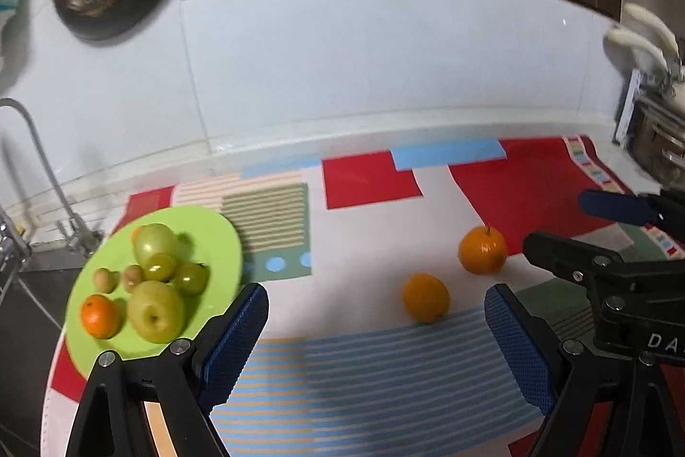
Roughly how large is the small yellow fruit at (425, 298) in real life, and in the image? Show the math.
Actual size ≈ 3.1 cm
Edge pixels: (413, 317), (438, 279)
Size in the image = √((438 − 413)² + (317 − 279)²) = 45 px
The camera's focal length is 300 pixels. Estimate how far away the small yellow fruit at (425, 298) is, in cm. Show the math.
Distance = focal length × actual size / size in the image = 300 × 3.1 / 45 = 20.7 cm
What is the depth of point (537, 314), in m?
0.196
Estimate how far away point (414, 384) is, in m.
0.163
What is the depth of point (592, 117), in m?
0.426
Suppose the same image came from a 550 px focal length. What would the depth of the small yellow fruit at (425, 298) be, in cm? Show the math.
Distance = focal length × actual size / size in the image = 550 × 3.1 / 45 = 37.9 cm
